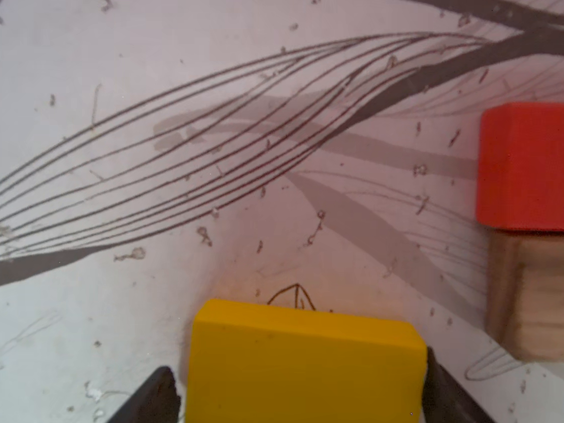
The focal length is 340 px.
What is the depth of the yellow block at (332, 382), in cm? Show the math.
Physical size ~ 6.0 cm
Edge pixels: (189, 364), (421, 394)
Apparent size = sqrt((421 - 189)**2 + (394 - 364)**2) = 234 px
Depth = focal length * physical size / apparent size = 340 * 6.0 / 234 = 8.7 cm
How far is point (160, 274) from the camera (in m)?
0.101
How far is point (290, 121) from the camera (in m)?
0.098
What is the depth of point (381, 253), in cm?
10.0
